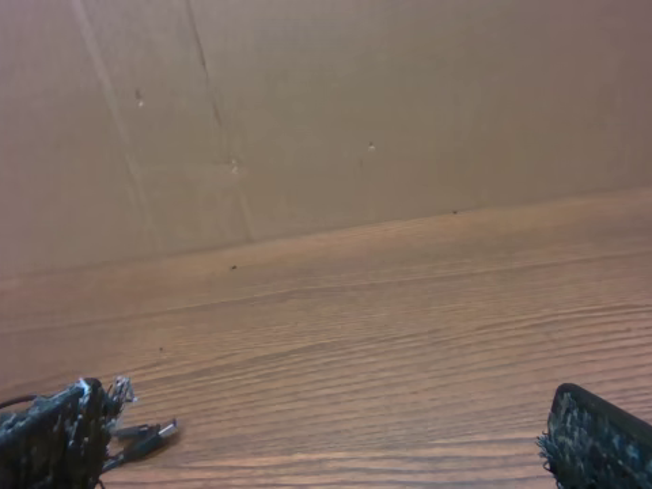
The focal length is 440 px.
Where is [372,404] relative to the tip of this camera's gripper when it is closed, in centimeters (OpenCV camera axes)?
(3.4, 8.7, 24.0)

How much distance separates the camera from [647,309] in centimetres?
36.6

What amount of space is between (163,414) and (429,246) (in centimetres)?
34.4

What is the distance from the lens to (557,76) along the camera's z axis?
535 millimetres

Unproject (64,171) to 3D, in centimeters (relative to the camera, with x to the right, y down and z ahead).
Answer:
(-37.2, -10.4, 63.3)

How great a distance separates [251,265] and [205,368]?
19.9 centimetres

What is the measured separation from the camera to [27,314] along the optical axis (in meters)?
0.586

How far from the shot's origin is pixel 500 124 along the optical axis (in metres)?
0.564

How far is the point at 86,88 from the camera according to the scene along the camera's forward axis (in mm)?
582

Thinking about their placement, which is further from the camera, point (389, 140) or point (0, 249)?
point (0, 249)

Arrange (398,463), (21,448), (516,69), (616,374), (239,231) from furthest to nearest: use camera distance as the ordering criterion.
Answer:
(239,231) > (516,69) > (616,374) > (398,463) > (21,448)

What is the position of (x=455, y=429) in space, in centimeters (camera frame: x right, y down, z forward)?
(8.9, 12.7, 29.9)

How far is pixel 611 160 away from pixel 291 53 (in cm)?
44.4

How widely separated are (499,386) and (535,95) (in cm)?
39.2

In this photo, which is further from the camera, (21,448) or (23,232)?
(23,232)

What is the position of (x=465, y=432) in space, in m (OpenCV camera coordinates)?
(0.094, 0.127, 0.295)

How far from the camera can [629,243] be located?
45.8cm

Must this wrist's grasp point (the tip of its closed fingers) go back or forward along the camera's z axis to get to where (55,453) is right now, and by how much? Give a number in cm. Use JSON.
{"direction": "back", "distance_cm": 1.9}

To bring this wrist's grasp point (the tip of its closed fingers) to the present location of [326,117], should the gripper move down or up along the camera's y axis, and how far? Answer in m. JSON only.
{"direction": "up", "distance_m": 0.200}

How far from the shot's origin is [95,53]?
0.562 meters

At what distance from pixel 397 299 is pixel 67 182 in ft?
1.655

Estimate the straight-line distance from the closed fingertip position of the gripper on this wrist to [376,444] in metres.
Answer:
0.233

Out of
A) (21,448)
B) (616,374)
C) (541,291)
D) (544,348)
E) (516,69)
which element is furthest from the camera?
(516,69)

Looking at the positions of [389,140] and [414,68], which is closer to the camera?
[414,68]

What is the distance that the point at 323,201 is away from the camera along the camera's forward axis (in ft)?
2.055

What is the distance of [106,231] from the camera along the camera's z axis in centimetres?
67.0

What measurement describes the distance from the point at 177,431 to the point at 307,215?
35.6cm
